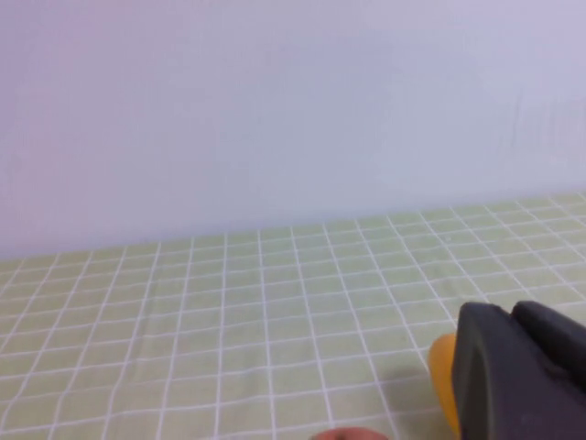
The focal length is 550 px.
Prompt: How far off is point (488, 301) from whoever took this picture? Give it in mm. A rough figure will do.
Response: ~599 mm

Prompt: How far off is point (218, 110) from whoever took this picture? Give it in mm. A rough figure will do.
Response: ~740 mm

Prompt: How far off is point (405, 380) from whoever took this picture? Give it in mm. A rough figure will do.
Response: ~497 mm

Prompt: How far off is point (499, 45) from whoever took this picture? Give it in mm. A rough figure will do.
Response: ~735 mm

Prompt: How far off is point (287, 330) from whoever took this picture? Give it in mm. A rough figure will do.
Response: ~585 mm

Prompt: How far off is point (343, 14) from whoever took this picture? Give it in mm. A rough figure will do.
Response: ~698 mm

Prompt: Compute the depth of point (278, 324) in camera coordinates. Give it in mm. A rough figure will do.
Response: ~595 mm

